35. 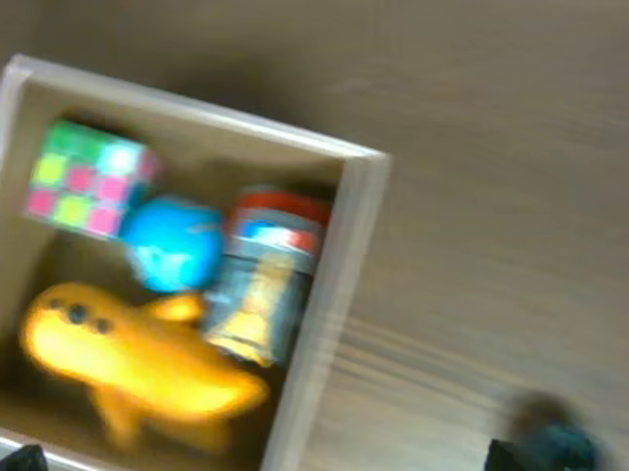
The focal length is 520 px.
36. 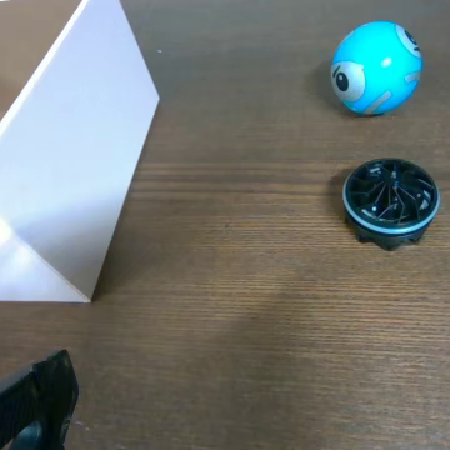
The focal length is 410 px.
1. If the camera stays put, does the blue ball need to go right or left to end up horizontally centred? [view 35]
right
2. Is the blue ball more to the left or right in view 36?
right
